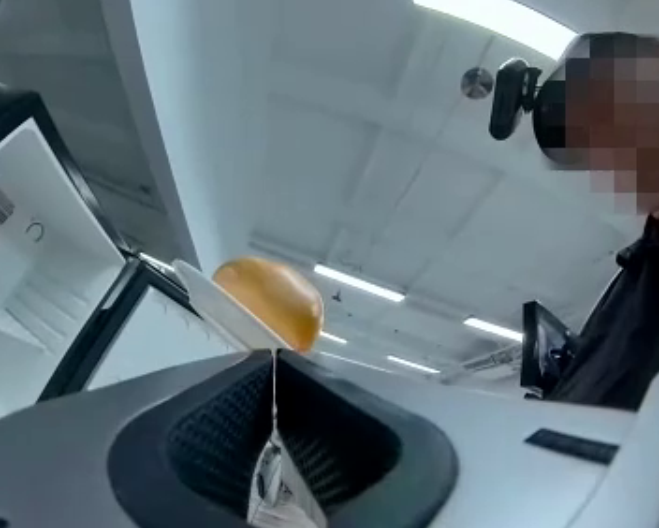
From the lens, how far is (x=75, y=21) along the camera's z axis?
4.466 ft

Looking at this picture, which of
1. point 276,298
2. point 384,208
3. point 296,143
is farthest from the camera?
point 384,208

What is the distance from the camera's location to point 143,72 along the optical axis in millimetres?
1048

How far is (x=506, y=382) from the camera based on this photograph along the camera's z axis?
5959 millimetres

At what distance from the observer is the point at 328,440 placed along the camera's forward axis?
0.292 feet

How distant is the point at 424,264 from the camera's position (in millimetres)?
4496

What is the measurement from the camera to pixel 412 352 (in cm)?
692.5

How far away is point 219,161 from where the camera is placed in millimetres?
2505

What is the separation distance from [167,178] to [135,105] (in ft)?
2.102

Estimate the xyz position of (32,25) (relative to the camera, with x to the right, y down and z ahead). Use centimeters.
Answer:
(-306.9, -243.3, 126.3)

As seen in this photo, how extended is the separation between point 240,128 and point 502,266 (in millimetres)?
4118

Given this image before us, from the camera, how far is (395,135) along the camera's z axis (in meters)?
2.810

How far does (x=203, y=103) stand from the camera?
69.80 inches

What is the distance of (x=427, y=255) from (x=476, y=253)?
697 mm

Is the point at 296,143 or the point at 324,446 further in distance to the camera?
the point at 296,143

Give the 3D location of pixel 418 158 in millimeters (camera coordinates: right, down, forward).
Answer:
(1012, -1127, 2985)

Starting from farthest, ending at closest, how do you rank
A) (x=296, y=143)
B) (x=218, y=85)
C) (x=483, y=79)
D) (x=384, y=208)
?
(x=384, y=208), (x=296, y=143), (x=218, y=85), (x=483, y=79)

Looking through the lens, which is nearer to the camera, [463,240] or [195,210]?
[195,210]

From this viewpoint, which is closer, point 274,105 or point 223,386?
point 223,386

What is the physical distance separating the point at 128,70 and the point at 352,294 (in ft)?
16.162

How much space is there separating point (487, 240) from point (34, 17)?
6.148 m

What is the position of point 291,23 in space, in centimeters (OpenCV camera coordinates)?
(-25.7, -214.6, 196.5)

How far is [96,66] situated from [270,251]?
3.888 m
